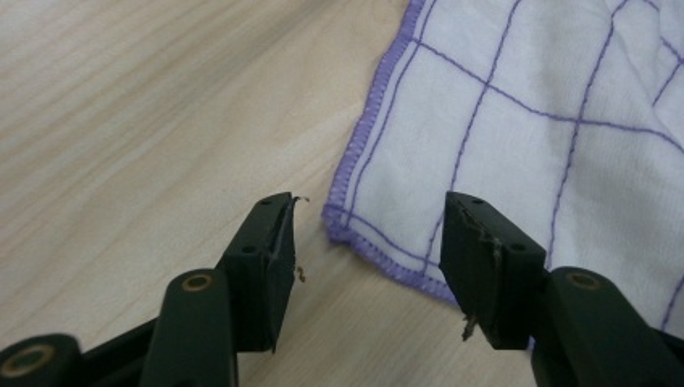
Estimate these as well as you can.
What's the camera's distance to the point at (234, 192)? Report lengths in mm. Digits only.
129
If you measured from the camera, how much farther would the point at (166, 36) be than the point at (286, 231)? Report lengths in mm. Digits only.
54
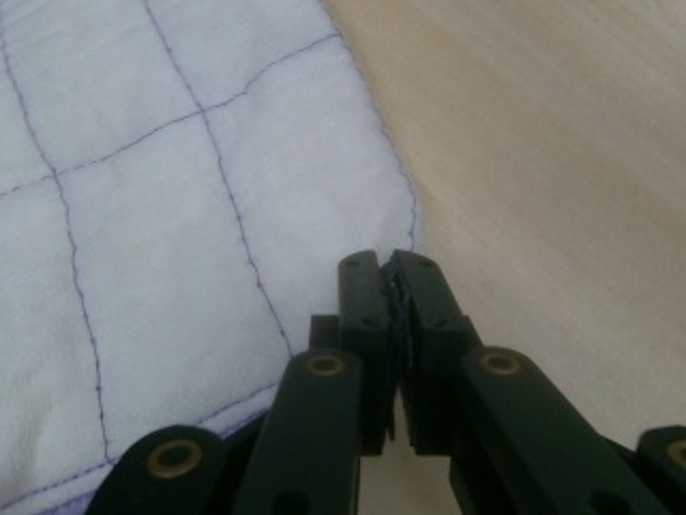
What's the camera's distance to the point at (567, 404)? Report lengths in mm. Digits only.
60
If you measured from the camera, how much farther would the point at (663, 204) be than the point at (466, 488)? Report lengths in mm. Digits only.
47
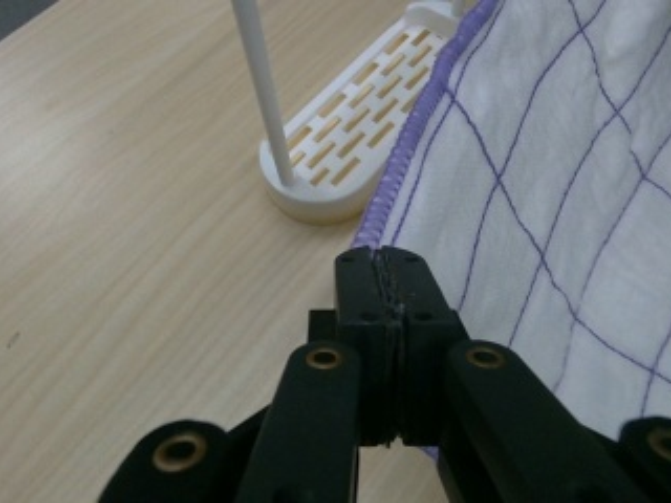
What's the camera's distance to the point at (332, 244)? Report lengths in mm. Digits only.
246
If you measured from the camera, how much farther would the point at (24, 418) be than the point at (279, 483)? Report lengths in mm. Digits only.
169
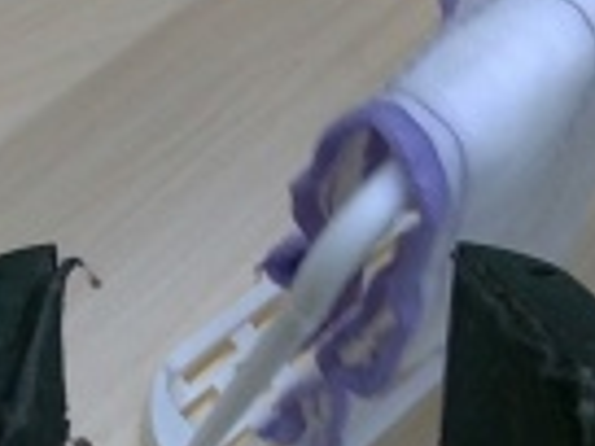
What's the camera's distance to the point at (94, 190)? Report lengths in mm. Digits only.
354
If you measured from the camera, how much farther would the point at (115, 98) be than the point at (531, 395)? Report lengths in mm. Digits only.
292
